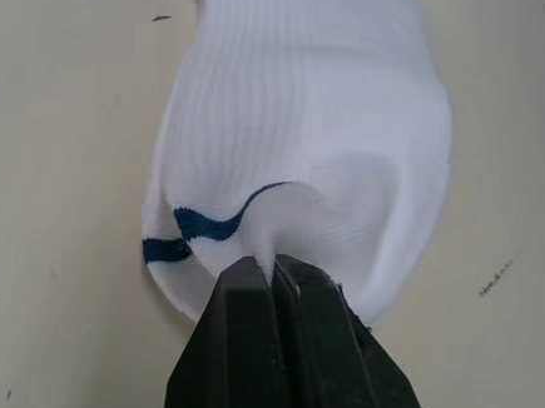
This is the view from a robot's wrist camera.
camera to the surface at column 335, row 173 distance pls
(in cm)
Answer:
Close to 12.2 cm.
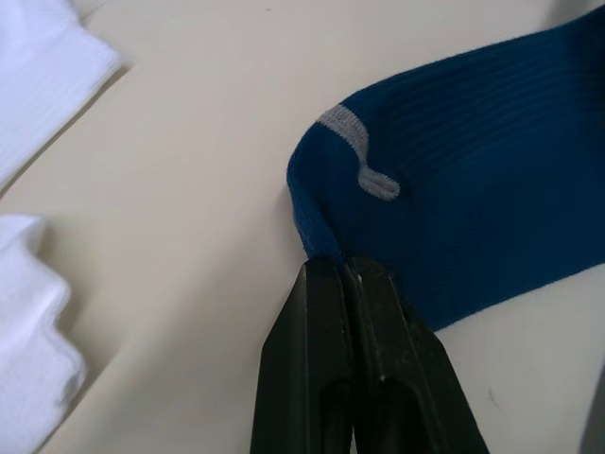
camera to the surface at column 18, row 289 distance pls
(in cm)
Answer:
Close to 10.5 cm.
